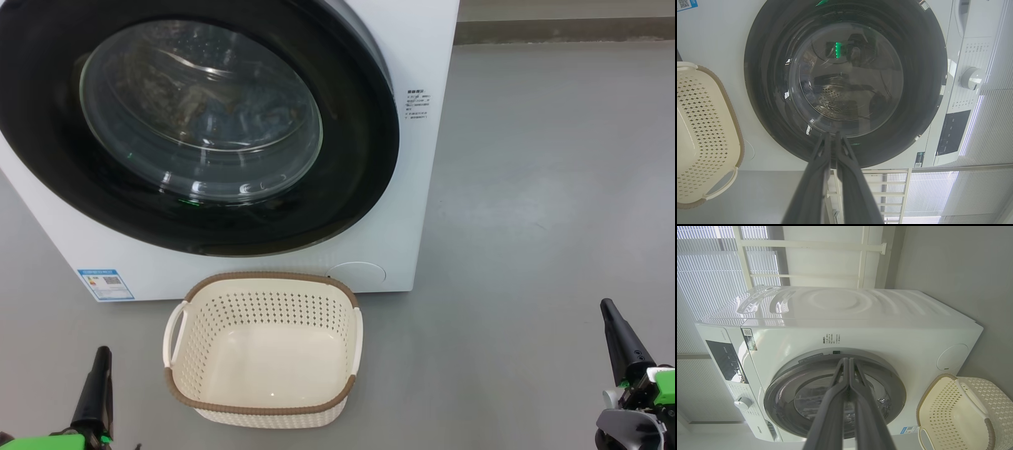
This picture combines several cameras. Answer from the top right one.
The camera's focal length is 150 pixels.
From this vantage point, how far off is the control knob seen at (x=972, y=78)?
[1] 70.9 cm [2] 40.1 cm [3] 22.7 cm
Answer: 2
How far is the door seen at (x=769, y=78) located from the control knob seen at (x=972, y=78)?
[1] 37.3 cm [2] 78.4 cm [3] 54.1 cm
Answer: 3
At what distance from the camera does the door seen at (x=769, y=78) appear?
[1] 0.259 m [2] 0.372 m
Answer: 2
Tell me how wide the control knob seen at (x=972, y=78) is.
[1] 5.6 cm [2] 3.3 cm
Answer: 1
